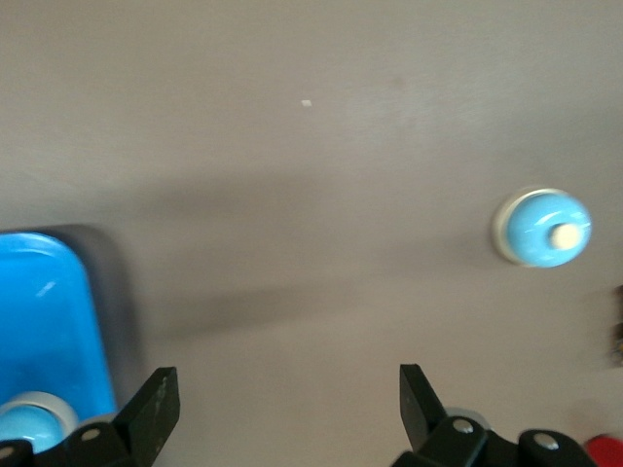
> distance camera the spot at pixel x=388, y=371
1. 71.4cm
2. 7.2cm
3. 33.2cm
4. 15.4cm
3.
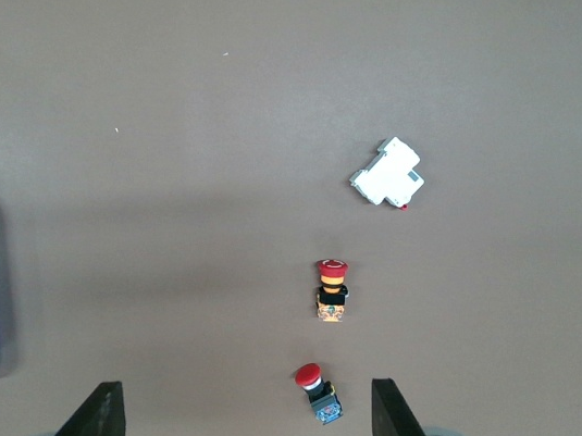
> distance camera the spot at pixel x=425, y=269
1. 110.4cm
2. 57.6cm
2.
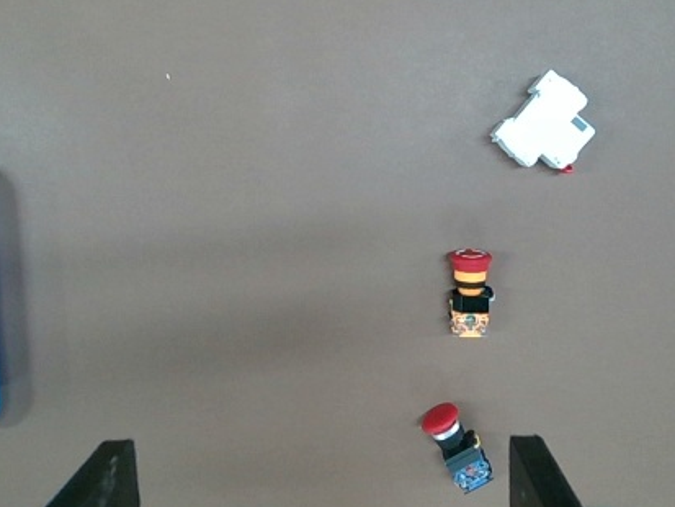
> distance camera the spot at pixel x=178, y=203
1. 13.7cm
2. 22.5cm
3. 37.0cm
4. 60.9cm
4.
